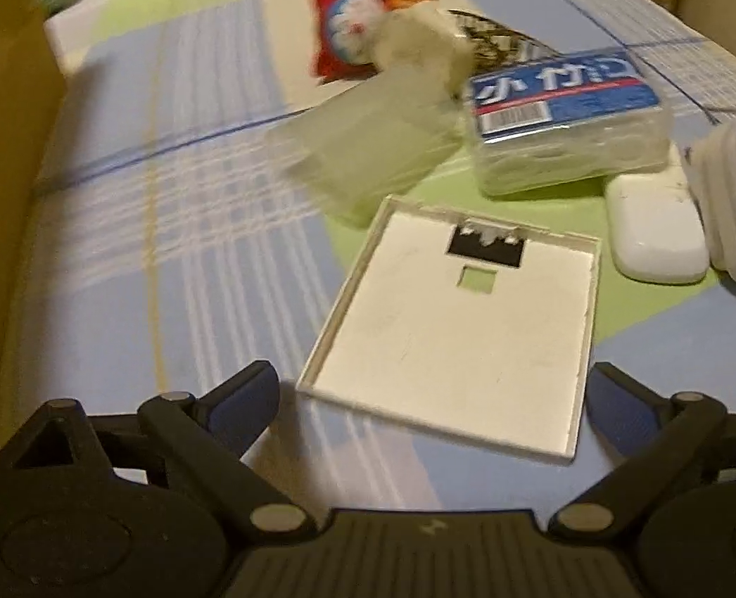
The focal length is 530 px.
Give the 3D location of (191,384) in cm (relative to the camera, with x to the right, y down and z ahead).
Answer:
(-6.1, 3.0, 17.3)

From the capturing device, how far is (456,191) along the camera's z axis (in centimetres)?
21.8

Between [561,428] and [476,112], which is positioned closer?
[561,428]

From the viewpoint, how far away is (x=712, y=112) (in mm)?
239

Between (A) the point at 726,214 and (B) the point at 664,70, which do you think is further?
(B) the point at 664,70

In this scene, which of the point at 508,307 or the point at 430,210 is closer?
the point at 508,307

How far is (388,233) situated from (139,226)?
0.370ft

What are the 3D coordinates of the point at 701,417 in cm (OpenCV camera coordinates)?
(6.0, 2.4, 8.1)

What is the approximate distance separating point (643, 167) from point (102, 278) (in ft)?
0.767

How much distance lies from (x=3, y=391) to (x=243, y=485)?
16.5 cm

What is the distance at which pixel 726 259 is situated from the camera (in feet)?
0.532

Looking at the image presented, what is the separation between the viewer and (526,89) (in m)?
0.198

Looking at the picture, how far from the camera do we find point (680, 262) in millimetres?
169

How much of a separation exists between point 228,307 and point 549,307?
0.382 ft

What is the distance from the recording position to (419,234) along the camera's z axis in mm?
203

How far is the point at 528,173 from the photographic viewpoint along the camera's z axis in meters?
0.199

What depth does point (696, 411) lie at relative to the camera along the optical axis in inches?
3.28

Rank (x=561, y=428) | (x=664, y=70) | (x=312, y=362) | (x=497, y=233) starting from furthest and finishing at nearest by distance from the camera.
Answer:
(x=664, y=70)
(x=497, y=233)
(x=312, y=362)
(x=561, y=428)

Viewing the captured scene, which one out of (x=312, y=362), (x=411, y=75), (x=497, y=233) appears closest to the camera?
(x=312, y=362)

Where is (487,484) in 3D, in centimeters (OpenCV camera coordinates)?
(3.4, 5.5, 14.5)

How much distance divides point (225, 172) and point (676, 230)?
197 mm

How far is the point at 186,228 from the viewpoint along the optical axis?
217mm

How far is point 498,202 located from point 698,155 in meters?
0.085
